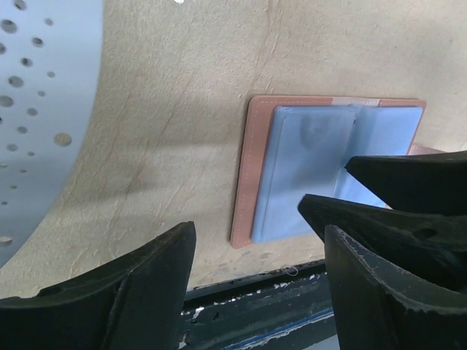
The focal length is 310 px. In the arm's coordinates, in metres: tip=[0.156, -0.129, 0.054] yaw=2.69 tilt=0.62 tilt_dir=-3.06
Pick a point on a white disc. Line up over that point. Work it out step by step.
White disc: pixel (31, 39)
Where the gripper would land: (217, 182)
Gap right in the picture ≈ -0.061 m
Gap up in the picture ≈ 0.088 m
Picture right, in the arm's axes = (cos(yaw), sin(yaw)) = (cos(2.69), sin(2.69)) = (-0.900, 0.436)
Picture up, in the arm's axes = (-sin(yaw), cos(yaw)) = (-0.436, -0.900)
Move = gap right * picture right + gap up * picture up = -0.061 * (-0.900, 0.436) + 0.088 * (-0.436, -0.900) = (0.017, -0.106) m
Goal = tip + move = (0.156, -0.129) + (0.017, -0.106) = (0.173, -0.235) m
Distance to move = sqrt(0.017^2 + (-0.106)^2) = 0.107 m
Lined up before moving (within 0.02 m)? 0.107 >= 0.02, so no
